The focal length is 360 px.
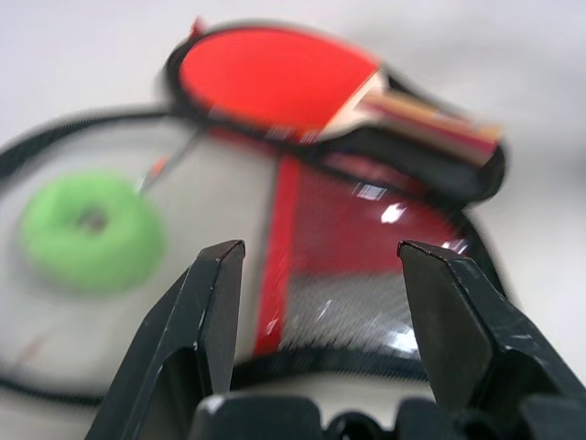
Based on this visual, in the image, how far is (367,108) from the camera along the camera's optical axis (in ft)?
0.821

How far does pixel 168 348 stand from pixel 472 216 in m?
0.197

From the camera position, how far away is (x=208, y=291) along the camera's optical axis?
0.071 meters

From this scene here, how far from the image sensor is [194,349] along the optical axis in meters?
0.061

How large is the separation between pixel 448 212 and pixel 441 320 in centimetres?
14.6

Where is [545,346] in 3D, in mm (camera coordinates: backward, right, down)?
(-62, 44, 22)

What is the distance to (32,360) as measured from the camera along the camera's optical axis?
135 millimetres

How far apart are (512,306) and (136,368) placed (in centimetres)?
6.9

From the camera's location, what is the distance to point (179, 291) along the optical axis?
2.83 inches

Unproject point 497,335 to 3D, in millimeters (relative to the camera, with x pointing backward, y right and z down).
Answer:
(-62, 36, 20)

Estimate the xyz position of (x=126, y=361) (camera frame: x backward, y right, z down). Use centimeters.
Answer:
(-6.0, -2.8, 2.4)

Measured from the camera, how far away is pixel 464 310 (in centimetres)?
6.9

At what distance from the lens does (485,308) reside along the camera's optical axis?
6.7 centimetres

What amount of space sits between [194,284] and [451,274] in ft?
0.176

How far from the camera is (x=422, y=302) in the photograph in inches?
3.53

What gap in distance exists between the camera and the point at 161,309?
0.069 metres
